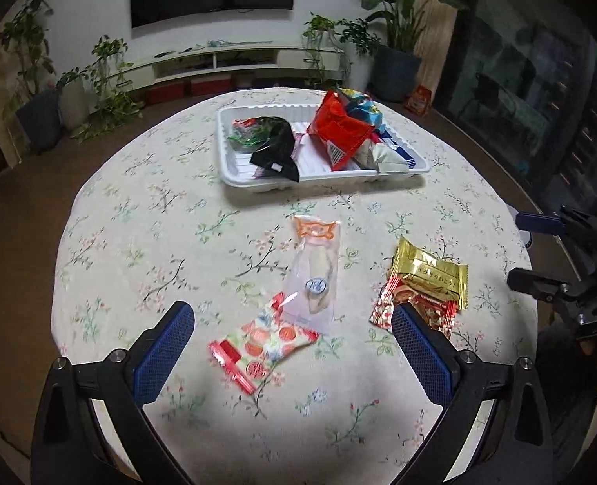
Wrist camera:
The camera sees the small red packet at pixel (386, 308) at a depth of 182mm.
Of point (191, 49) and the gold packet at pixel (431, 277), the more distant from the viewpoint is point (191, 49).
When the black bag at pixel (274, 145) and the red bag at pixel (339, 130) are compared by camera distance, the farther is the red bag.
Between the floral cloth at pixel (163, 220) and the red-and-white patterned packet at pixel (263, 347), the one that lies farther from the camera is the floral cloth.
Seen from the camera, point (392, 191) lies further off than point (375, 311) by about 100mm.
